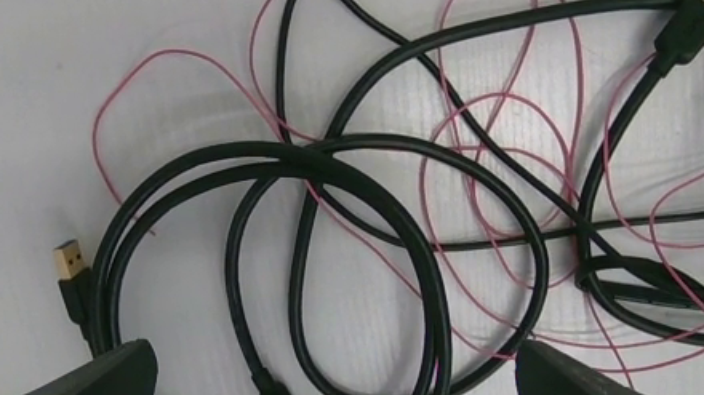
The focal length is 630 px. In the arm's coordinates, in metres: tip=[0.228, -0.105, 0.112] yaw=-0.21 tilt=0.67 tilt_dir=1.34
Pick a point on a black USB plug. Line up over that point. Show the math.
Black USB plug: pixel (693, 24)
Spot straight below the gripper: (333, 269)
Gap right in the picture ≈ 0.127 m
Gap up in the picture ≈ 0.088 m
Picture right, in the arm's axes = (cos(yaw), sin(yaw)) = (cos(-0.21), sin(-0.21)) = (0.978, -0.208)
Picture up, in the arm's axes = (-sin(yaw), cos(yaw)) = (0.208, 0.978)
Move = gap right × picture right + gap up × picture up = 0.127 × (0.978, -0.208) + 0.088 × (0.208, 0.978) = (0.143, 0.060) m
New position = tip + move = (0.228, -0.105) + (0.143, 0.060) = (0.371, -0.045) m
Distance to move = √(0.143² + 0.060²) = 0.155 m
Lined up before moving (within 0.02 m)? 0.155 ≥ 0.02, so no
